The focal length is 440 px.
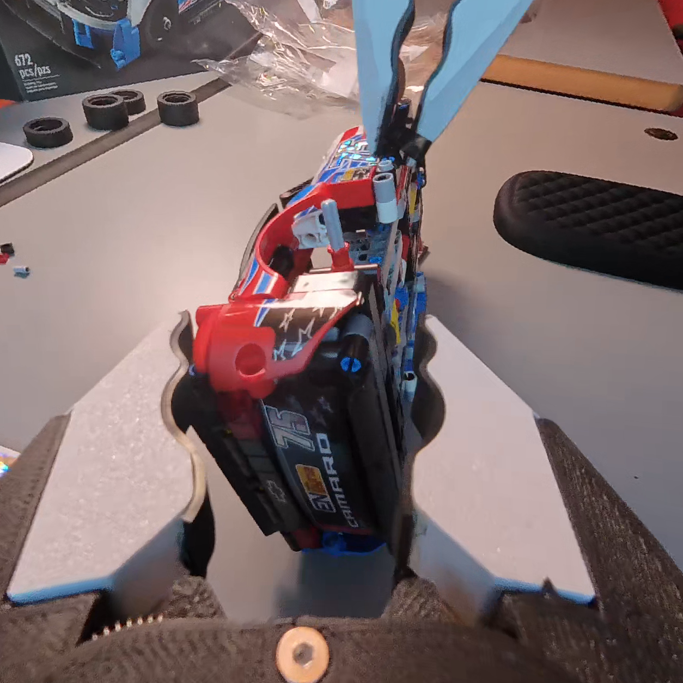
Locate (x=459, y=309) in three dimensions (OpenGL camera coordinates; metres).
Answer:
(0.079, 0.021, -0.310)

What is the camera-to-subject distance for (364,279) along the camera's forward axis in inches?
4.75

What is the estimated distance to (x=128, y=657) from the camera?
0.046m

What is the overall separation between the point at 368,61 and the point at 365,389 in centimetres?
13.2

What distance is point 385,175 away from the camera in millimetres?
162

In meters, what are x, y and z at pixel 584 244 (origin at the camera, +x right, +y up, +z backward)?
(0.179, 0.071, -0.349)

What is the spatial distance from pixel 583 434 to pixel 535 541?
0.204m

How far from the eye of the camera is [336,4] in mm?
634

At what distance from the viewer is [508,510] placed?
73mm

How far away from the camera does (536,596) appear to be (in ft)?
0.202

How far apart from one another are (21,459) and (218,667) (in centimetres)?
5.4

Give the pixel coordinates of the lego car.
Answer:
[309, 399]

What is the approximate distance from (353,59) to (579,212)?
1.133ft

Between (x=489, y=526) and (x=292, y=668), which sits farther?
(x=489, y=526)

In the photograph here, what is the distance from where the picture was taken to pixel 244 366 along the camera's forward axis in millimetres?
109

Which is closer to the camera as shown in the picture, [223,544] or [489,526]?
[489,526]

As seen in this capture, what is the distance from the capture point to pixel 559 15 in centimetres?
86.0
